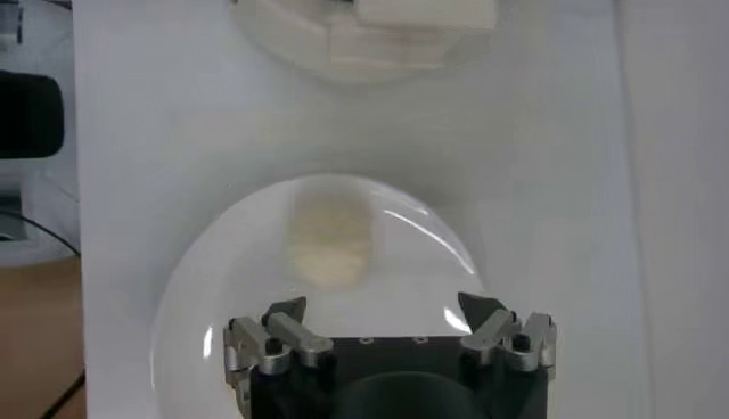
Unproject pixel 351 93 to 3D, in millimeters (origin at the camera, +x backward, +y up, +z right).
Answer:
(-387, 126, -17)

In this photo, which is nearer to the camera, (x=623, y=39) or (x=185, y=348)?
(x=185, y=348)

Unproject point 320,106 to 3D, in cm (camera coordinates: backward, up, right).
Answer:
(-38.0, 11.2, -4.7)

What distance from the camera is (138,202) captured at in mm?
342

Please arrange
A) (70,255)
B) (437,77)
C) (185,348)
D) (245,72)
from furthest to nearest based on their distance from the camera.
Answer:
(70,255) > (437,77) > (245,72) > (185,348)

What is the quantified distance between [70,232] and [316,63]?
712 mm

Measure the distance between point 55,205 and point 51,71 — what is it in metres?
0.277

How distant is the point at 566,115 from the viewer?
1.424ft

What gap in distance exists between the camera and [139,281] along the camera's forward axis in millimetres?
338

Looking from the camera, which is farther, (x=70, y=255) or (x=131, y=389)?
(x=70, y=255)

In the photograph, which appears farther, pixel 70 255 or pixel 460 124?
pixel 70 255

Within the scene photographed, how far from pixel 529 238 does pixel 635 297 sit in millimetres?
155

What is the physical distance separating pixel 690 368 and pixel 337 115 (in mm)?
499

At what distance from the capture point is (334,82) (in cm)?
38.4

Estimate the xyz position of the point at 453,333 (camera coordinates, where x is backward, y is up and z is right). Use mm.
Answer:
(-385, -120, 89)

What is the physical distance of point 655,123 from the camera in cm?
45.2

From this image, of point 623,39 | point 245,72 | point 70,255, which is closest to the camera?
point 245,72

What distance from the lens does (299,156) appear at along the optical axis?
37.3 cm

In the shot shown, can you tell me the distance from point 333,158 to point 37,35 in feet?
2.722

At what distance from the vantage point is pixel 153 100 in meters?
0.350

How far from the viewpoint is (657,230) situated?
1.459 feet

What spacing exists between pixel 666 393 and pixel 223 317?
1.657ft

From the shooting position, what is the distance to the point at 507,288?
406 mm
